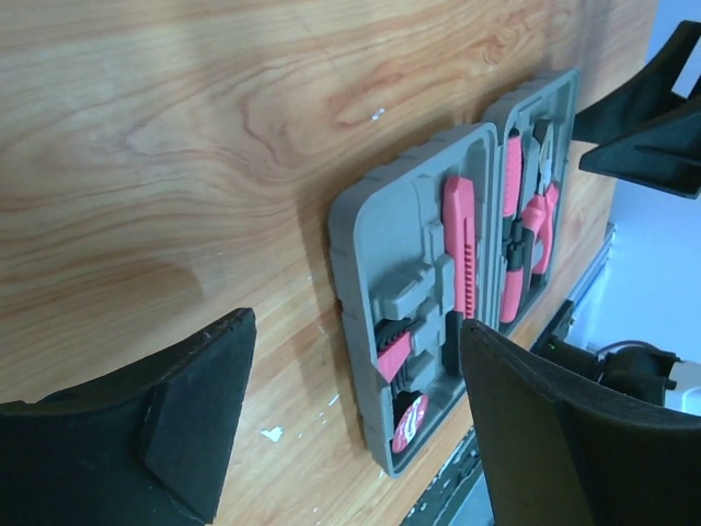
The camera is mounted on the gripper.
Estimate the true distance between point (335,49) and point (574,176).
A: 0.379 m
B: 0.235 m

A

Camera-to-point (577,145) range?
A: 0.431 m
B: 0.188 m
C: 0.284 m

A

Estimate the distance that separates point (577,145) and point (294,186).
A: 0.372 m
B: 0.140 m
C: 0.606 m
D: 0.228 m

A

